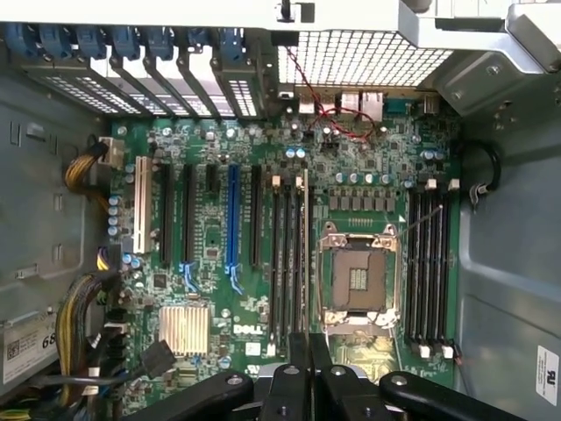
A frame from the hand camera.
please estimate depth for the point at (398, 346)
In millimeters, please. 316mm
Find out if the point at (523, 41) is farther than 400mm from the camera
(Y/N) N
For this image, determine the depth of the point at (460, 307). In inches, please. 12in
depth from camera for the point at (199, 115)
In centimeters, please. 31cm
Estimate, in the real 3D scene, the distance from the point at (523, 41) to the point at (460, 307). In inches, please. 9in
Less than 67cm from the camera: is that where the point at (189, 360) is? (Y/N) Y
